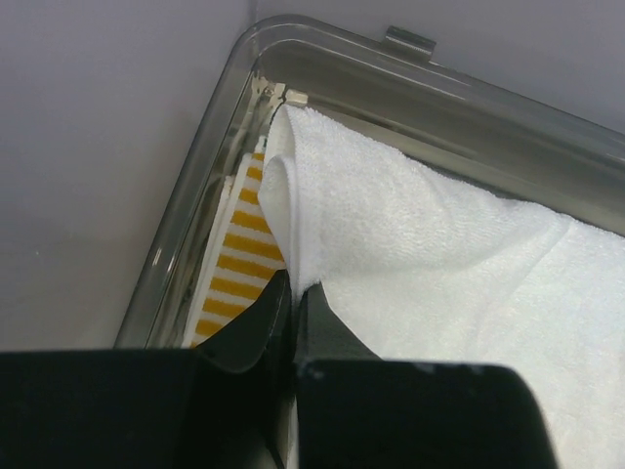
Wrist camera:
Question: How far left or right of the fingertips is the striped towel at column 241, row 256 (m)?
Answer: Left: 0.044 m

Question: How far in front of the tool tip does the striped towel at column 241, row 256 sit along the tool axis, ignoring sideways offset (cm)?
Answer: 7.7 cm

